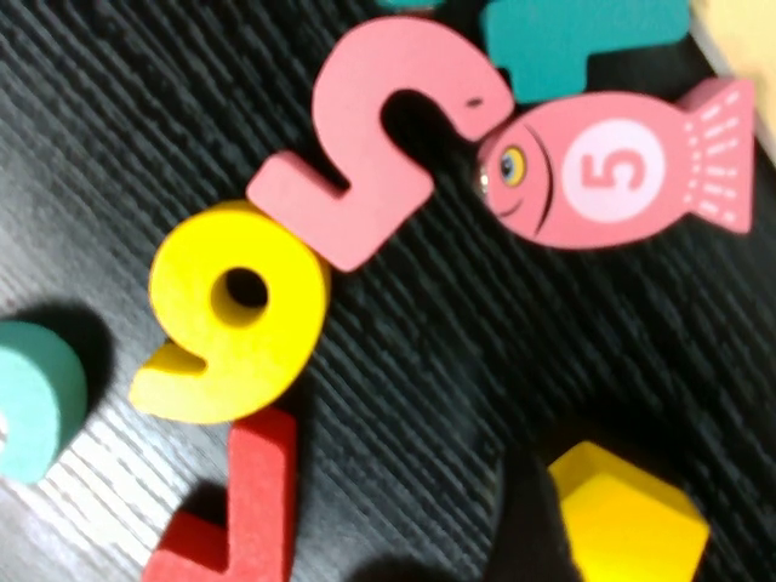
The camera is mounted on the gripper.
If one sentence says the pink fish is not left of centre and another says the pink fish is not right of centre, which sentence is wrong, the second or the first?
The second
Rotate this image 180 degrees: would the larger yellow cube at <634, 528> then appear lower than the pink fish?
No
